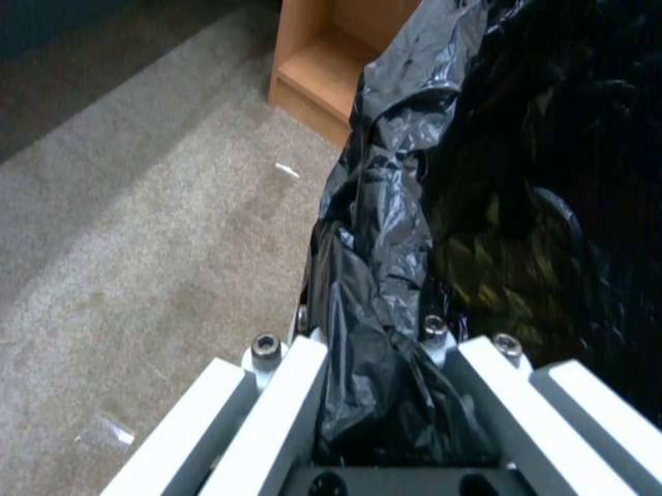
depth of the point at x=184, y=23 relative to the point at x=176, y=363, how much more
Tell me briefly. The point at x=184, y=23 sits 0.37 m further back.
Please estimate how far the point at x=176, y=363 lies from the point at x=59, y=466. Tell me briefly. That's roughly 0.13 m.
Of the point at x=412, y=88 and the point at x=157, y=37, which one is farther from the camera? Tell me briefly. The point at x=157, y=37.
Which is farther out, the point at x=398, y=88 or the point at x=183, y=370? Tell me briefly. Farther: the point at x=183, y=370
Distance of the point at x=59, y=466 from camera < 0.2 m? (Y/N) N.
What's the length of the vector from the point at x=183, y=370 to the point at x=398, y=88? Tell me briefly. Roughly 0.39 m.
